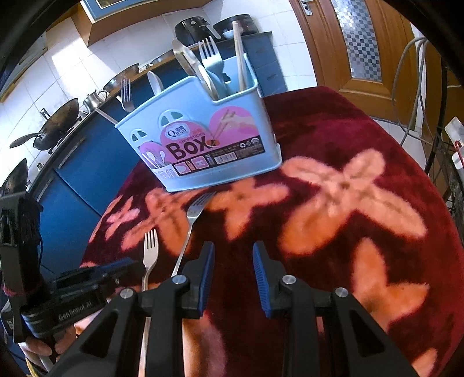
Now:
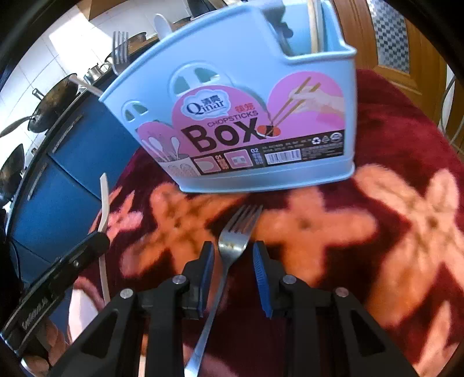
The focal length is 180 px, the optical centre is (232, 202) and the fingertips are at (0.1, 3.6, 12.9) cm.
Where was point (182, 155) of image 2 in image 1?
[166, 162]
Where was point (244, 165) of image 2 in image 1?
[203, 166]
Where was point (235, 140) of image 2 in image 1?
[196, 150]
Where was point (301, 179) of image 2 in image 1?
[242, 172]
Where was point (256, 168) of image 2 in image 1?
[211, 168]
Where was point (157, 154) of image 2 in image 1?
[151, 163]
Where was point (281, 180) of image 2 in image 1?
[229, 174]
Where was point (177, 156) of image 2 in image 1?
[163, 163]
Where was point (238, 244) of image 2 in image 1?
[198, 211]
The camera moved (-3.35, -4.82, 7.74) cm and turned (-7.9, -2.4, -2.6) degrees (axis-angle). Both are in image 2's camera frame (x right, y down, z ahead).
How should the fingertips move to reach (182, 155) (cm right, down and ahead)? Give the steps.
Match in image 1: (166, 162)
Lens distortion: too large to triangulate
Depth ~ 13.7 cm
Right of the camera ~ -4.1 cm
Down from the camera ~ -3.8 cm
From the fingertips = (right, down, depth) - fingertips = (-4.1, -3.8, 13.7) - (0.1, 3.6, 12.9) = (-4.2, -7.4, 0.8) cm
Would closing now pinch that exact spot? no
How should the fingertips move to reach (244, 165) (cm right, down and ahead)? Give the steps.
Match in image 1: (203, 166)
Lens distortion: small
With the camera's turn undone = (203, 166) rotated by (7.9, 2.4, 2.6) degrees = (212, 138)
Disparity in x = 212 - 244 = -32 px
Pixels from centre = 212 - 232 = -20 px
Depth = (focal length * move right - pixels from centre * move ahead) / disparity = (180 * (-3.35) - (-20) * 7.74) / (-32) = (-603 - (-154.8)) / (-32) = -448.2 / (-32) = 14.0 cm
Right of the camera = (x - centre x) * depth / focal length = (244 - 232) * 14.0 / 180 = 0.9 cm
Down from the camera = (y - centre y) * depth / focal length = (165 - 202) * 14.0 / 180 = -2.9 cm
From the fingertips = (right, down, depth) - fingertips = (0.9, -2.9, 14.0) - (0.1, 3.6, 12.9) = (0.8, -6.5, 1.1) cm
Would closing now pinch that exact spot? no
